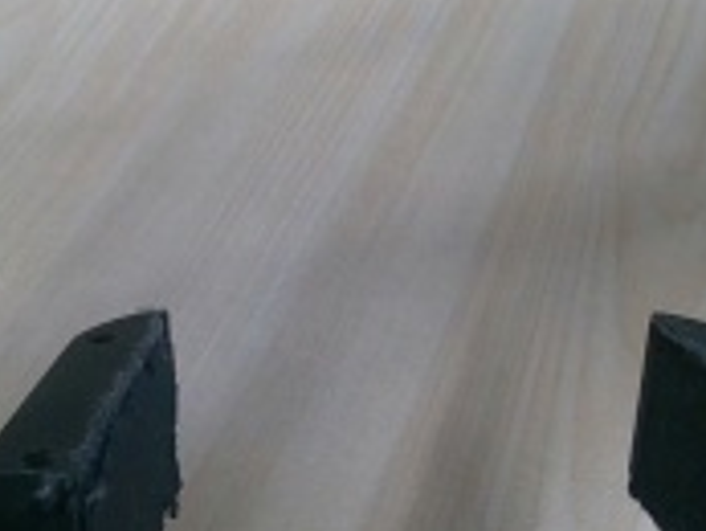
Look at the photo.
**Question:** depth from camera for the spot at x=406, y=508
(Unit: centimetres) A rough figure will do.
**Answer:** Depth: 15cm.

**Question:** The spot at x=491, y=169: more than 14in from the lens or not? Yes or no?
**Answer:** no

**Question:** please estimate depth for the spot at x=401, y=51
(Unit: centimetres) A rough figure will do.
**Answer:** The depth is 22cm.

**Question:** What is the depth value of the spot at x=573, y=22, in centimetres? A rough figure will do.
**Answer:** 23cm from the camera.

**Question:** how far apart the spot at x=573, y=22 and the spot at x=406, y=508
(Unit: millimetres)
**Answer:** ~140mm

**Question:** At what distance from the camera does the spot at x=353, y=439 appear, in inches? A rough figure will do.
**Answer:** 6in, roughly.

